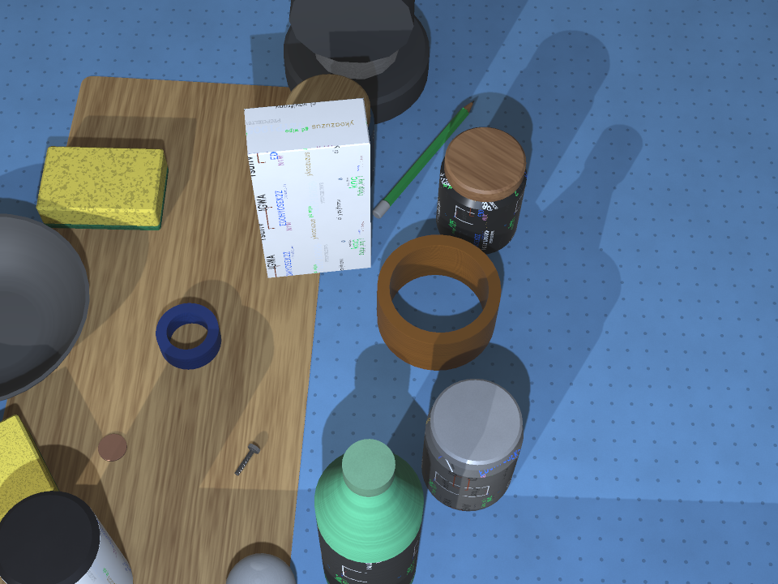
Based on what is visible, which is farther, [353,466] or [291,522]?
[291,522]

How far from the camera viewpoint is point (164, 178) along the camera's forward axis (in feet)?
3.219

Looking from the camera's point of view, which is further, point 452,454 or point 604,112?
point 604,112

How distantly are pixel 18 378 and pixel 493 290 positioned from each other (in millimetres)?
369

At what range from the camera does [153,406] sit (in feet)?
2.938

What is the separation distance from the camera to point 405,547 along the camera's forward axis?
0.718m

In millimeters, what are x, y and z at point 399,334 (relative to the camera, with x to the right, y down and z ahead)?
(8, 32, 881)

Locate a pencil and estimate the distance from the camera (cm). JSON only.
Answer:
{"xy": [421, 161], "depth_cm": 99.6}

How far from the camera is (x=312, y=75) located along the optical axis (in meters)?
1.004

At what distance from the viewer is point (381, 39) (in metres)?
0.932

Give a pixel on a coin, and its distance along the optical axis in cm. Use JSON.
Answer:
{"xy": [112, 447], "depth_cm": 87.8}

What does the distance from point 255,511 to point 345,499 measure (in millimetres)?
197

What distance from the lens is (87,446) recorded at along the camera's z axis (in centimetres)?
88.0

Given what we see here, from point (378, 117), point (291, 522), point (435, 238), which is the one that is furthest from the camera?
point (378, 117)

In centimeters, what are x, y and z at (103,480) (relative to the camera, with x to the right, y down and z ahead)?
(-21.2, 14.0, 86.7)

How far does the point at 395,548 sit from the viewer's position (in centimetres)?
70.2

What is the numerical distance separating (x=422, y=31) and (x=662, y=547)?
19.00 inches

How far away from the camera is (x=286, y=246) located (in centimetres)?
90.8

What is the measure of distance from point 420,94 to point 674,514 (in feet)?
1.380
